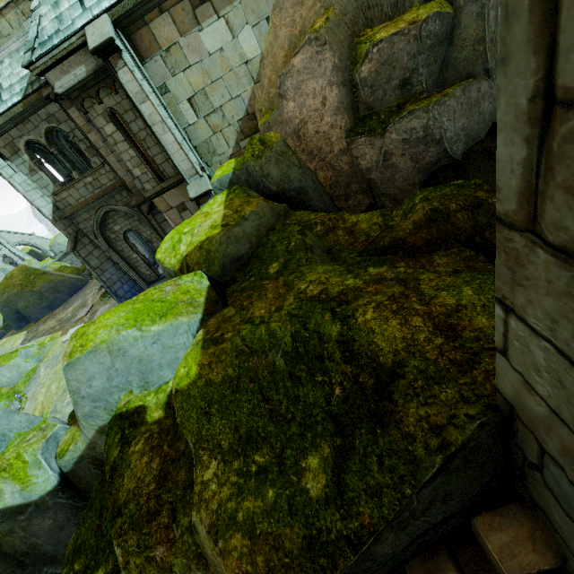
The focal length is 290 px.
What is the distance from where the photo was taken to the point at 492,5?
18.6 ft

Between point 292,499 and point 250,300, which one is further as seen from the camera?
point 250,300

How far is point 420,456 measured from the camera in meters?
1.72

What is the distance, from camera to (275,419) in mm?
2492

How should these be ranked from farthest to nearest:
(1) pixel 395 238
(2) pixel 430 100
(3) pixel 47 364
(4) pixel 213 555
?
(3) pixel 47 364 → (2) pixel 430 100 → (1) pixel 395 238 → (4) pixel 213 555

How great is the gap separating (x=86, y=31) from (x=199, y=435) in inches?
410

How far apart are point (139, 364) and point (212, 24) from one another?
31.3 ft

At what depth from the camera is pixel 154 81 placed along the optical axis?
867 cm

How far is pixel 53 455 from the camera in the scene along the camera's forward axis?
4035 millimetres

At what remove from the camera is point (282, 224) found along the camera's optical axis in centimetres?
563

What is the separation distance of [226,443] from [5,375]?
19233mm

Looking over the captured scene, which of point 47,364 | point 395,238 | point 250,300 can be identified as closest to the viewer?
point 250,300

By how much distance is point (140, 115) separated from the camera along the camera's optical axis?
29.2 feet

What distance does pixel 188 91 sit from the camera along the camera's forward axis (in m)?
8.91

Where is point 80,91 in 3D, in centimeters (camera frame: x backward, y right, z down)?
(-857, -617, -585)

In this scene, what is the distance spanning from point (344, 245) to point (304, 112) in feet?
14.3

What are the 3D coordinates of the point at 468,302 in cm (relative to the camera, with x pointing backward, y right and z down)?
(-213, 135, 12)

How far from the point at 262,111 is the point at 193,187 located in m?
3.41

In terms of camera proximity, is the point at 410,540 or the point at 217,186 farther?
the point at 217,186

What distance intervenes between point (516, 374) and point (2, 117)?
614 inches

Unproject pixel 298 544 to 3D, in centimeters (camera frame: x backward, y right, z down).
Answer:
(-192, 7, 172)

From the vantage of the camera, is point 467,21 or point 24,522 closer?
point 24,522

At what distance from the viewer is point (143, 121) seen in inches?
364
